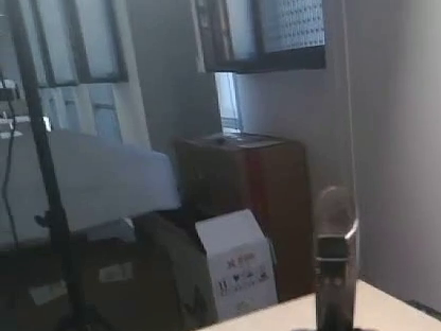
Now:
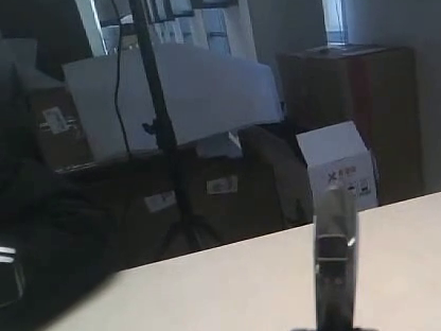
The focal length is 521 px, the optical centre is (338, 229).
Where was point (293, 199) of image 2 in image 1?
[191, 285]
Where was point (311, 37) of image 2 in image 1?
[205, 123]
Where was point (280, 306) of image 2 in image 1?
out of view
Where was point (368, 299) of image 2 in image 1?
out of view
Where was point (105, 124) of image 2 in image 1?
out of view
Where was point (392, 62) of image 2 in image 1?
[286, 155]
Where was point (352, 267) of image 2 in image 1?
moved
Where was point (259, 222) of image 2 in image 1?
[154, 308]
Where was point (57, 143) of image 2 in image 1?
out of view
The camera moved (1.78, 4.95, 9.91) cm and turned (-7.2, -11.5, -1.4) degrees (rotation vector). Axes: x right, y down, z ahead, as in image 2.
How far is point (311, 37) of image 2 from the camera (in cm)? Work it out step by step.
Same point in image 1: (205, 123)
Lens distortion: small
With the camera's turn undone = (205, 123) rotated by (7.2, 11.5, 1.4) degrees = (313, 55)
Shift in y = 55 - 37 = 18 px
Pixels from centre = 55 - 229 = -174 px
Depth = (focal length × move down - pixels from centre × move ahead) / shift = (521 × 4.95 - (-174) × 9.91) / 18 = (2578.95 - (-1724.34)) / 18 = 4303.29 / 18 = 239.1 cm
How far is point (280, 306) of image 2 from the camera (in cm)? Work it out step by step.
Same point in image 1: out of view, so can't triangulate
Estimated depth ≈ 58.1 cm
